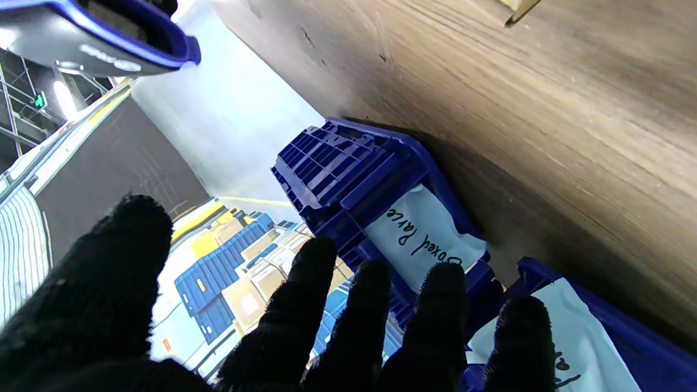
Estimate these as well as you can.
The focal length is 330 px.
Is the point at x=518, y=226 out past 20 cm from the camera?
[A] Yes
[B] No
[A] Yes
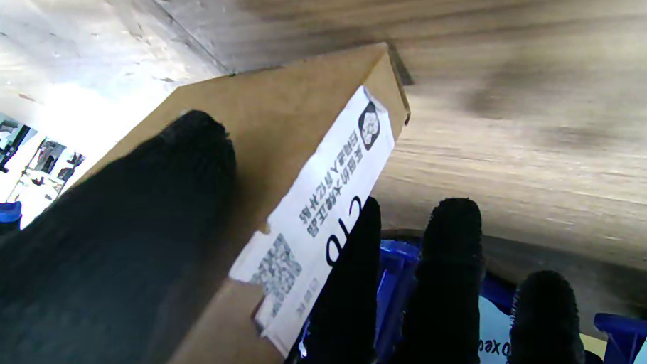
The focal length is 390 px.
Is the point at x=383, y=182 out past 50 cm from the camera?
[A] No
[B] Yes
[A] No
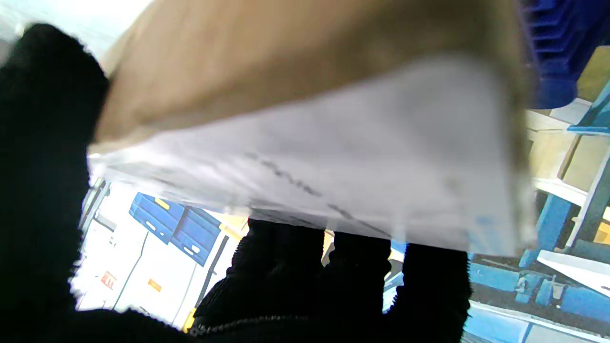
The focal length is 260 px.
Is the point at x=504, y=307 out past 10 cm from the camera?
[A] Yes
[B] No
[A] Yes
